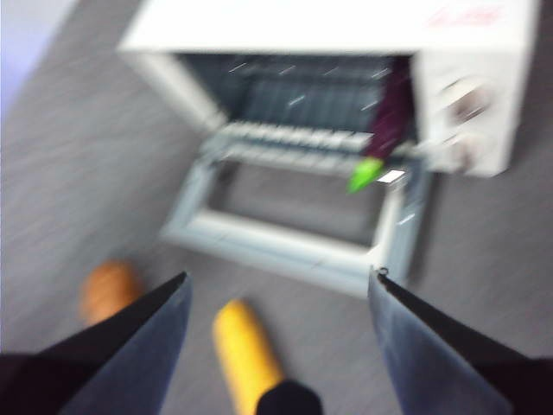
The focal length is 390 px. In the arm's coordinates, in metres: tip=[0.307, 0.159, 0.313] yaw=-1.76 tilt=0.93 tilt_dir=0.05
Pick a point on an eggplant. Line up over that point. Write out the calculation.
Eggplant: pixel (388, 121)
Going straight down, the gripper lands at: (373, 380)
Offset right in the picture ≈ 0.049 m
Offset up in the picture ≈ 0.208 m
Picture right, in the arm's axes = (cos(yaw), sin(yaw)) = (cos(-1.76), sin(-1.76)) = (-0.188, -0.982)
Picture up, in the arm's axes = (-sin(yaw), cos(yaw)) = (0.982, -0.188)
Move = offset right × picture right + offset up × picture up = 0.049 × (-0.188, -0.982) + 0.208 × (0.982, -0.188) = (0.195, -0.087) m
Target = tip + move = (0.307, 0.159) + (0.195, -0.087) = (0.502, 0.072) m
Distance to move = √(0.195² + (-0.087)²) = 0.214 m
Lined up to begin with (within 0.02 m)? 0.214 ≥ 0.02, so no
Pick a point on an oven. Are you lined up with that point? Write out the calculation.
Oven: pixel (346, 26)
Going straight down, the gripper lands at: (373, 380)
Offset right in the picture ≈ 0.025 m (as if seen from straight overhead; perspective puts the point's pixel left of the landing spot)
Offset up in the picture ≈ 0.229 m
Picture right, in the arm's axes = (cos(yaw), sin(yaw)) = (cos(-1.76), sin(-1.76)) = (-0.188, -0.982)
Picture up, in the arm's axes = (-sin(yaw), cos(yaw)) = (0.982, -0.188)
Move = offset right × picture right + offset up × picture up = 0.025 × (-0.188, -0.982) + 0.229 × (0.982, -0.188) = (0.220, -0.068) m
Target = tip + move = (0.307, 0.159) + (0.220, -0.068) = (0.527, 0.091) m
Distance to move = √(0.220² + (-0.068)²) = 0.230 m
Lined up (within 0.02 m)? 0.230 ≥ 0.02, so no
